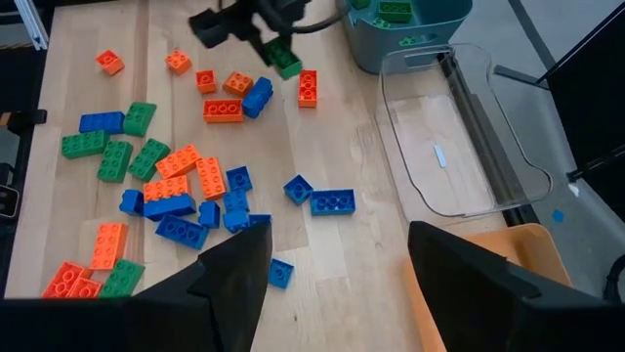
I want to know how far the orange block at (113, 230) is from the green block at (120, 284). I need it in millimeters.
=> 75
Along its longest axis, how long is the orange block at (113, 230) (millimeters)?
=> 62
